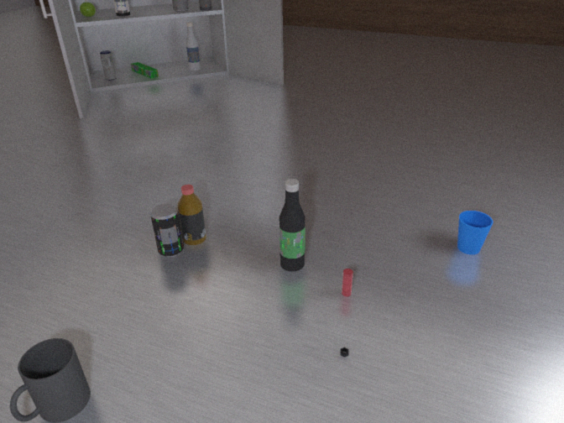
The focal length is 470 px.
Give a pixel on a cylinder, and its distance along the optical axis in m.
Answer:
[347,282], 1.036 m

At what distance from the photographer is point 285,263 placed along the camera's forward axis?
1.128m

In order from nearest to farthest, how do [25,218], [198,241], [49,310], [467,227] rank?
[49,310] < [467,227] < [198,241] < [25,218]

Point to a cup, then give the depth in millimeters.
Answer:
[472,235], 1136 millimeters

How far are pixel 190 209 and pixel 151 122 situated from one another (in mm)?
890

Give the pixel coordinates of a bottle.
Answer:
(292, 229)

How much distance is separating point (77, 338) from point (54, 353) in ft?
0.431

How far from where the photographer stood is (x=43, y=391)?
0.766 metres

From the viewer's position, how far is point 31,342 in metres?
0.963

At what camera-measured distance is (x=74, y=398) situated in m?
0.807

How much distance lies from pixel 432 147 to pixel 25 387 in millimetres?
1429

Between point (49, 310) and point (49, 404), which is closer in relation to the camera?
point (49, 404)

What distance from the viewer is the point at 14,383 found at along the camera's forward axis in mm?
880

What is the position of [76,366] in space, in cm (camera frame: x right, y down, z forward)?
(-34.9, 26.4, 80.2)

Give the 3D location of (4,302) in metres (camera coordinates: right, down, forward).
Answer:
(-0.625, 0.206, 1.063)

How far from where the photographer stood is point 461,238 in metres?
1.168

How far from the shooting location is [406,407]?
0.825 m

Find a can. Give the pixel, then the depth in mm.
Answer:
(167, 230), 1142 mm

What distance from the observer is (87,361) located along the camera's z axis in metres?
0.921

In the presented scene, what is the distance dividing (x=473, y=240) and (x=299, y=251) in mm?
428

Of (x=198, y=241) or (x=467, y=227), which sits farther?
(x=198, y=241)
